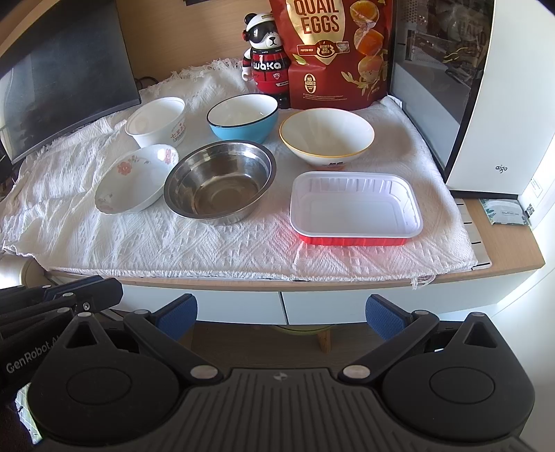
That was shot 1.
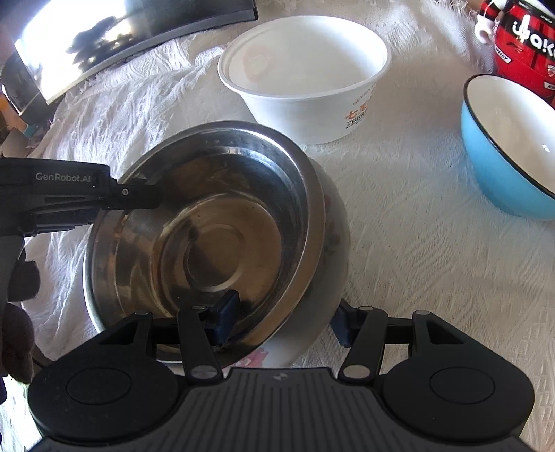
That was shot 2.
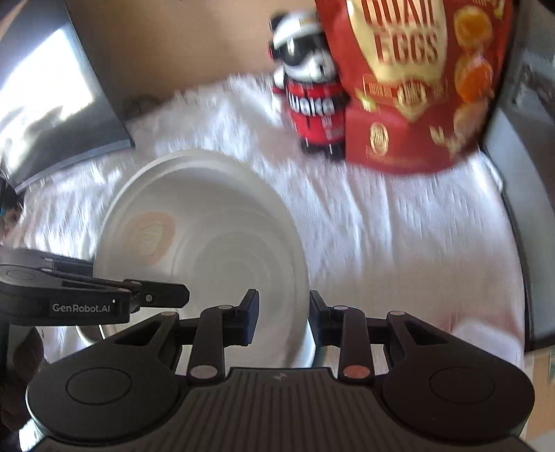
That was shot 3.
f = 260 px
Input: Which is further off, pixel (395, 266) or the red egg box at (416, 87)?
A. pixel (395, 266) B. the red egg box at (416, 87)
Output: A. pixel (395, 266)
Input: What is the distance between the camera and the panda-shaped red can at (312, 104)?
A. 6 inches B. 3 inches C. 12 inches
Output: C. 12 inches
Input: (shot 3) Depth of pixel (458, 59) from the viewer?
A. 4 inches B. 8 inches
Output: B. 8 inches
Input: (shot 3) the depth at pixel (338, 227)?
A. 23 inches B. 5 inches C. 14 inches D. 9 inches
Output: C. 14 inches
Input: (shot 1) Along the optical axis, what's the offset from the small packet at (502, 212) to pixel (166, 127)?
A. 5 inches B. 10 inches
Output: A. 5 inches
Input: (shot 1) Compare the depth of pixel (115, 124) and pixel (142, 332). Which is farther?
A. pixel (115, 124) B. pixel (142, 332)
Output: A. pixel (115, 124)
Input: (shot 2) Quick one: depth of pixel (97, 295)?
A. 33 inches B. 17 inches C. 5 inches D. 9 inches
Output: C. 5 inches
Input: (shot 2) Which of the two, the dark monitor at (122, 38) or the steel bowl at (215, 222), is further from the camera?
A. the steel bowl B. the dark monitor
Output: B. the dark monitor
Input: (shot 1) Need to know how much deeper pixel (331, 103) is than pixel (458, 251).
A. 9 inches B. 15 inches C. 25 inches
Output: A. 9 inches
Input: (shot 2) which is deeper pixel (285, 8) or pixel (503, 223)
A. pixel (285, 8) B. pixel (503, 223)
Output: A. pixel (285, 8)
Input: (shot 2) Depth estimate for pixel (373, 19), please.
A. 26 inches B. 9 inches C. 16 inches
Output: B. 9 inches
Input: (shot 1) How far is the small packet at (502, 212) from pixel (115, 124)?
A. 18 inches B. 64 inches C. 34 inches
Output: C. 34 inches
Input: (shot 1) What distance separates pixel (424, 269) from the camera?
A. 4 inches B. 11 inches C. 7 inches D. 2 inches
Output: B. 11 inches
